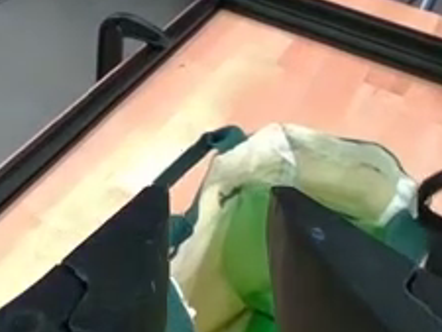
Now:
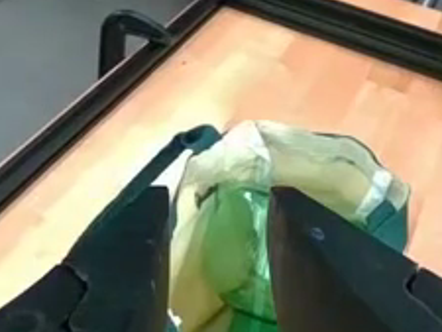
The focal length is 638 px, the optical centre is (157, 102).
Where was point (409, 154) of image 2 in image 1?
[408, 157]
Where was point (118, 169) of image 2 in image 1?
[117, 172]
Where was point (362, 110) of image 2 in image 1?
[360, 113]
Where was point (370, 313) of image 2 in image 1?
on the gripper
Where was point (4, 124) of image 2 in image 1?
[2, 127]
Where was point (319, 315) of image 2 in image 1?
on the gripper
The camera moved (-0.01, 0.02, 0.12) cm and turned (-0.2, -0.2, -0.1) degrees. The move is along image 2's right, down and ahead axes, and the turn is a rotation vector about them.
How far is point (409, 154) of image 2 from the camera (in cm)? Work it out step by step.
Match in image 1: (408, 157)
Lens distortion: small
Corrected for the turn = (408, 157) rotated by (0.2, 0.2, 0.1) degrees = (410, 155)
Parallax in x = 410 − 409 = 1 px, too small to triangulate
Depth by eye ≈ 61.5 cm
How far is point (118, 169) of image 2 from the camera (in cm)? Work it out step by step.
Match in image 1: (117, 172)
Lens distortion: small
Corrected for the turn = (117, 172) rotated by (0.2, 0.2, 0.1) degrees = (119, 170)
Parallax in x = 119 − 118 = 1 px, too small to triangulate
Depth by eye ≈ 55.6 cm
